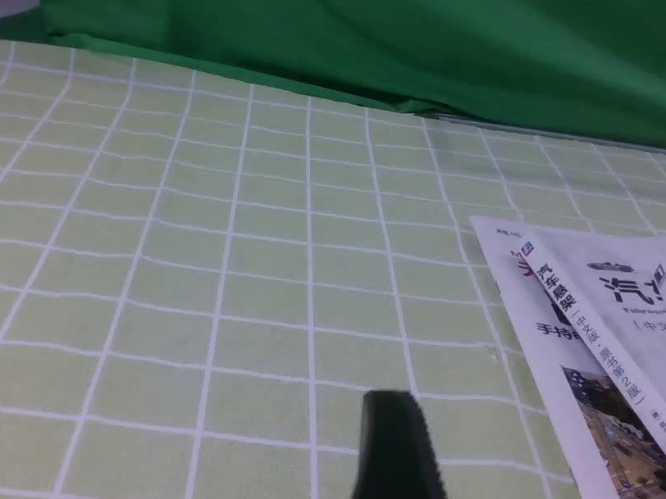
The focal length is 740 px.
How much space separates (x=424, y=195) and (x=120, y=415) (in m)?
0.290

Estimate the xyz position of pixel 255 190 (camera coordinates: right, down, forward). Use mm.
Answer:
(-52, -40, 496)

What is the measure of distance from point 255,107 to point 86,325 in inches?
12.05

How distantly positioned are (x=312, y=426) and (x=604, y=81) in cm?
43.7

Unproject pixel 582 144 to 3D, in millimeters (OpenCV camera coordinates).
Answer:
(210, -89, 648)

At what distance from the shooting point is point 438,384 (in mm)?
364

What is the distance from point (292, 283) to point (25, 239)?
15.0cm

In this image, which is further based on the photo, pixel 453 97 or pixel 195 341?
pixel 453 97

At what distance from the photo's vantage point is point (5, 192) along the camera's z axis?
0.437 metres

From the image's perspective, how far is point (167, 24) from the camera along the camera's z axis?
62.6 centimetres

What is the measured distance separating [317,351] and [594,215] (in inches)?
10.67

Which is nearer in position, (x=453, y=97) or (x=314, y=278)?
(x=314, y=278)

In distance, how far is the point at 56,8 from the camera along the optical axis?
24.44 inches

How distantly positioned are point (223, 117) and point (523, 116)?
0.850 feet

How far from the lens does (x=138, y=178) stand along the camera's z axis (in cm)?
48.0

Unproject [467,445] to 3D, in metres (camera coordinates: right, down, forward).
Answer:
(0.059, 0.087, 0.334)

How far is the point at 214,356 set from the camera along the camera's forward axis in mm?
351

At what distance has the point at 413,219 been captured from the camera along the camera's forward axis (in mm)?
499

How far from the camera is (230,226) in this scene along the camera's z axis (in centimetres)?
45.3

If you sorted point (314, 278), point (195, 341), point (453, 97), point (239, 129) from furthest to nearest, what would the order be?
point (453, 97) → point (239, 129) → point (314, 278) → point (195, 341)

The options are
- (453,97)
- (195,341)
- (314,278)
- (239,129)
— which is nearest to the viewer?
(195,341)

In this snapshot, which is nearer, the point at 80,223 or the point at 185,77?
the point at 80,223

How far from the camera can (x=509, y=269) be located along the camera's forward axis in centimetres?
46.1
